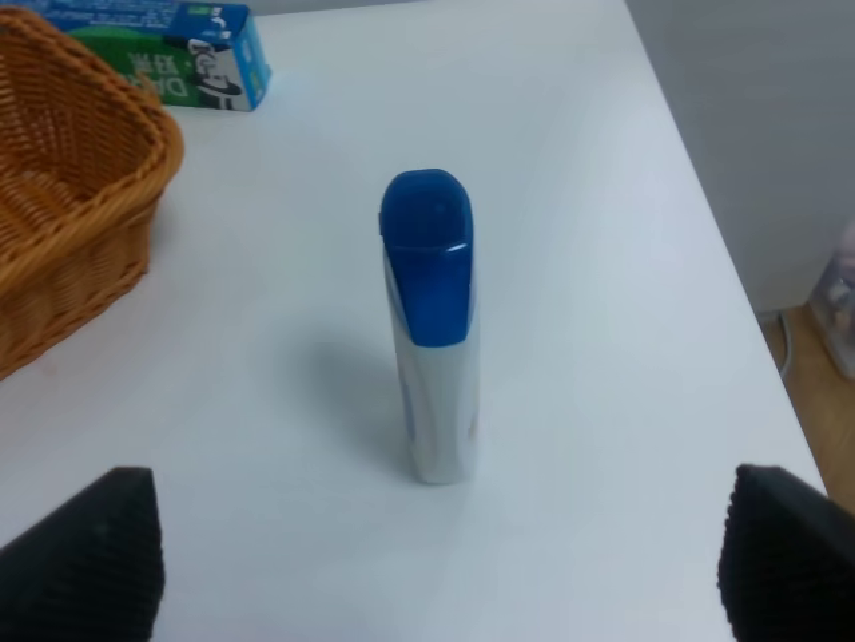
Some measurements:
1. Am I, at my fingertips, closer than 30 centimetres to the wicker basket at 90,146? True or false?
false
